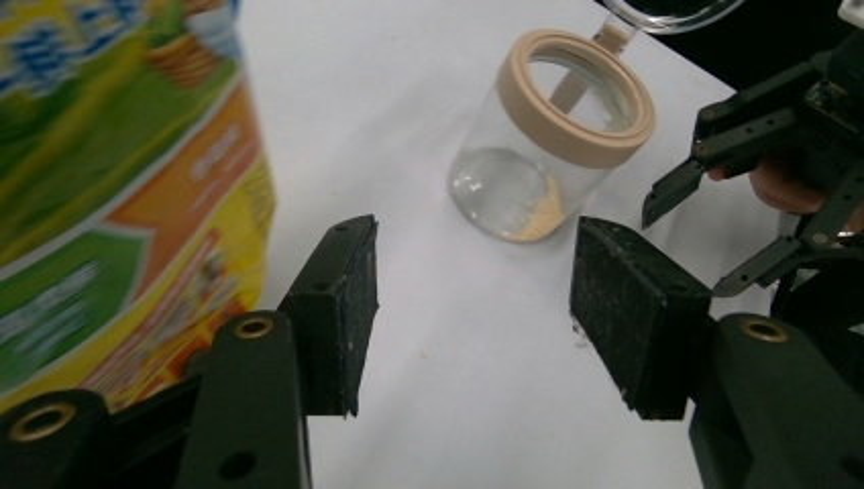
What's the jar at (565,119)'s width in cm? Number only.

7.1

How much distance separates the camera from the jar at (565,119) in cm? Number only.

19.4

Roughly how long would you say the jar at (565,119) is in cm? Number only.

11.8

